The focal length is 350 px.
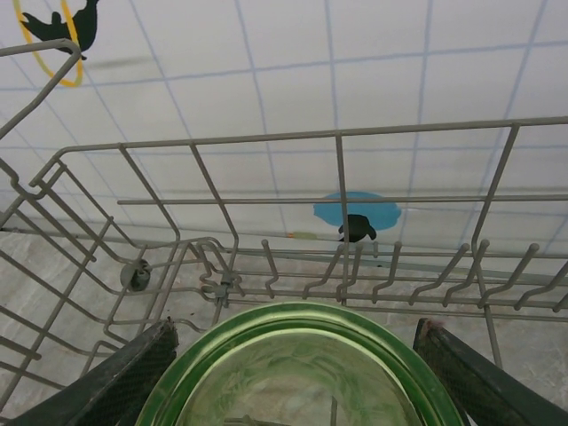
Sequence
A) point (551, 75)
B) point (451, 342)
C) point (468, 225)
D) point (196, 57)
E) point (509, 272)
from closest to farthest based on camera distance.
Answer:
1. point (451, 342)
2. point (551, 75)
3. point (196, 57)
4. point (509, 272)
5. point (468, 225)

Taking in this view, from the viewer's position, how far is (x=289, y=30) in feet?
0.79

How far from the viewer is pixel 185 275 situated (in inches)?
14.86

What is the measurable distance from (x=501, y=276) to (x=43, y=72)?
0.46m

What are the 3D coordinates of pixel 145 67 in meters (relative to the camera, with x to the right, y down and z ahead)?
(-0.118, -0.122, 0.288)

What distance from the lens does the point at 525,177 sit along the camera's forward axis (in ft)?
0.94

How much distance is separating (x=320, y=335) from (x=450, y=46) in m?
0.22

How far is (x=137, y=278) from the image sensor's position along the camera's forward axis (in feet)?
1.18

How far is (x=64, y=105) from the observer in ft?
1.12

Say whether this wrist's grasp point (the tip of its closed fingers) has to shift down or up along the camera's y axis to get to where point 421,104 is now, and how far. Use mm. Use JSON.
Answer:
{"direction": "up", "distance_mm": 117}

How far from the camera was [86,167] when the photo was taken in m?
0.41

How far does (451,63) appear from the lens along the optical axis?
23.2cm

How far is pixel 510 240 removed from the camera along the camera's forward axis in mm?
340

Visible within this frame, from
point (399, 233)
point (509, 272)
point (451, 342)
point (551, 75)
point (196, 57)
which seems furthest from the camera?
point (399, 233)

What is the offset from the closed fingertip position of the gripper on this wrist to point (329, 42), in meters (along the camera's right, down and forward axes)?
(0.027, -0.154, 0.145)

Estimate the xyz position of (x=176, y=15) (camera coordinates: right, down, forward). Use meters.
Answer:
(-0.081, -0.144, 0.250)

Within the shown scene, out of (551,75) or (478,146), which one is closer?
(551,75)

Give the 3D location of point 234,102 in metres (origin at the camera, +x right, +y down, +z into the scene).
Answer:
(-0.045, -0.094, 0.295)

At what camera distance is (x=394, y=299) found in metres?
0.32

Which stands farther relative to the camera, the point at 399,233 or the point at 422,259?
the point at 399,233

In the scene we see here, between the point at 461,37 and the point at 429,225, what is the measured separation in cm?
18.5

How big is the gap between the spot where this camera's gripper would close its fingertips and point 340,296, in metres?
0.24

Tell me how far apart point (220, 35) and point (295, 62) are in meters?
0.06

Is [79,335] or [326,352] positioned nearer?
[326,352]

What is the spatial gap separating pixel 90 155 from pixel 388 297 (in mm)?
354

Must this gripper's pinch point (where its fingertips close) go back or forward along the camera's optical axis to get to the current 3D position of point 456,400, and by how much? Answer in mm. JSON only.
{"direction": "back", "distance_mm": 17}

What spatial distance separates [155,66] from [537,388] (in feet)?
1.28
